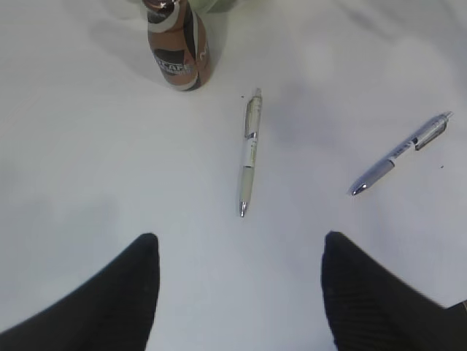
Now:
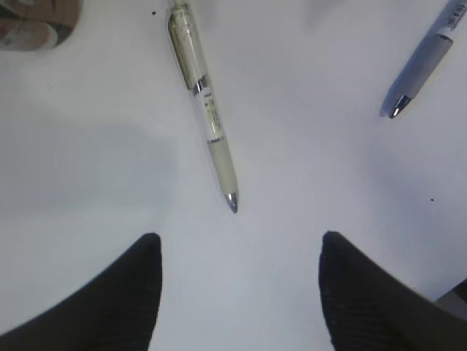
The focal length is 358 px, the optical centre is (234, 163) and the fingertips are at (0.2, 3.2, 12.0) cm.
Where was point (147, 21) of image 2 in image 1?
[237, 99]
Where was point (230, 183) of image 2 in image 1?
[247, 195]
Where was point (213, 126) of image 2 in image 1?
[251, 159]
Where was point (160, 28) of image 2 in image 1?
[242, 105]
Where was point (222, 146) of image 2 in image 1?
[251, 172]
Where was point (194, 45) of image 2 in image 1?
[257, 116]
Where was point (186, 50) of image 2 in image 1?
[252, 116]
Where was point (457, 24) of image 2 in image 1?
[397, 156]
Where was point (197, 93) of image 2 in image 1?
[249, 138]
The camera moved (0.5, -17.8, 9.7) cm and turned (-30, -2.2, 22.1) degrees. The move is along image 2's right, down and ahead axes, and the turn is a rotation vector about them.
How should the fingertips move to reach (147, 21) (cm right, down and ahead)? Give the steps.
Match in image 1: (237, 99)
Lens distortion: small
With the camera's turn undone = (237, 99) rotated by (30, 2.2, -22.1) degrees = (179, -131)
Parallax in y = -131 - 21 = -152 px
Pixels from centre = -131 - 163 = -294 px
Depth = (focal length * move down - pixels from centre * move ahead) / parallax = (358 * (-17.8) - (-294) * 9.7) / (-152) = (-6372.4 - (-2851.8)) / (-152) = -3520.6 / (-152) = 23.2 cm
Right of the camera = (x - centre x) * depth / focal length = (147 - 234) * 23.2 / 358 = -5.6 cm
Down from the camera = (y - centre y) * depth / focal length = (21 - 163) * 23.2 / 358 = -9.2 cm
From the fingertips = (right, down, depth) - fingertips = (-5.6, -9.2, 23.2) - (0.2, 3.2, 12.0) = (-5.8, -12.4, 11.2) cm
Is that point where the fingertips would close? no
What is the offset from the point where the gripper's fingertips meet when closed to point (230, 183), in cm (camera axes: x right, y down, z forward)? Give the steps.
Match in image 1: (247, 195)
Lens distortion: small
With the camera's turn undone = (247, 195) rotated by (30, 2.2, -22.1) degrees = (236, -9)
Parallax in y = -9 - 183 = -192 px
Pixels from centre = -9 - 163 = -172 px
Depth = (focal length * move down - pixels from centre * move ahead) / parallax = (358 * (-17.8) - (-172) * 9.7) / (-192) = (-6372.4 - (-1668.4)) / (-192) = -4704 / (-192) = 24.5 cm
Right of the camera = (x - centre x) * depth / focal length = (230 - 234) * 24.5 / 358 = -0.3 cm
Down from the camera = (y - centre y) * depth / focal length = (183 - 163) * 24.5 / 358 = 1.4 cm
From the fingertips = (right, down, depth) - fingertips = (-0.3, 1.4, 24.5) - (0.2, 3.2, 12.0) = (-0.5, -1.8, 12.5) cm
Is that point where the fingertips would close? no
